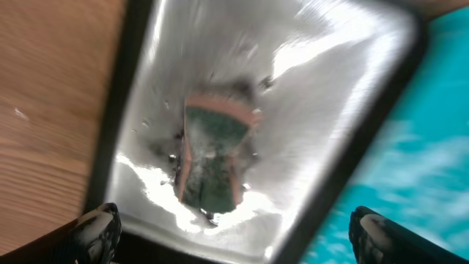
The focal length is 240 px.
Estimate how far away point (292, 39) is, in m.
0.17
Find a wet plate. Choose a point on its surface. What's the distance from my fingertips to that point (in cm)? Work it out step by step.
Where the fingertips would meet: at (232, 216), depth ≈ 9.5 cm
Wet plate: at (315, 52), depth ≈ 17.5 cm
Forward = object depth − fingertip depth = 17.5 − 9.5 = 8.0 cm
Right of the fingertips ≈ 6.0 cm
Down from the fingertips ≈ -9.3 cm
Straight-line distance = √(forward² + right² + down²) = √(8.0² + 6.0² + (-9.3)²) = 13.7 cm
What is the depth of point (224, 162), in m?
0.18
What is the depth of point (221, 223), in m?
0.23
